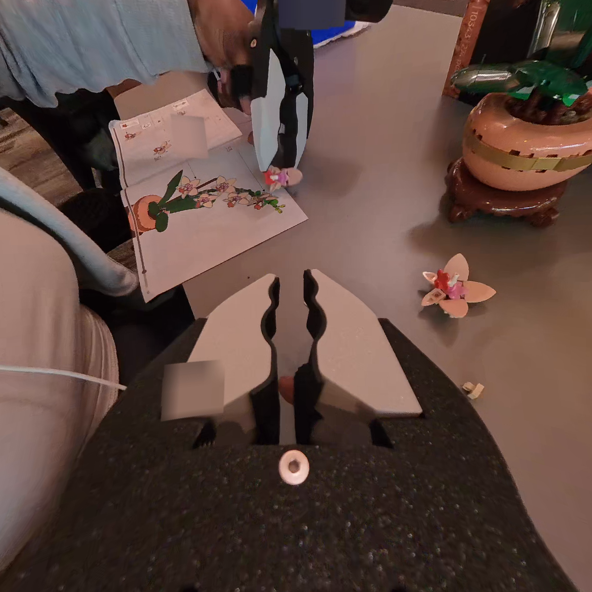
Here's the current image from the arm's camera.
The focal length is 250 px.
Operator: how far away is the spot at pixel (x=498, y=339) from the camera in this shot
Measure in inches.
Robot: around 6.4 in
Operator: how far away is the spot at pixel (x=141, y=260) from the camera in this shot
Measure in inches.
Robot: around 10.2 in
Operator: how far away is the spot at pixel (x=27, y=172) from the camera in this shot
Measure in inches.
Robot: around 80.6 in
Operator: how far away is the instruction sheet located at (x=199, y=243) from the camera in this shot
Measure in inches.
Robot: around 10.1 in
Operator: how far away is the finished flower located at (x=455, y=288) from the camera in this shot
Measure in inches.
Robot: around 6.8 in
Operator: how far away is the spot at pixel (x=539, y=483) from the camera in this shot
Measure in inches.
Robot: around 5.0 in
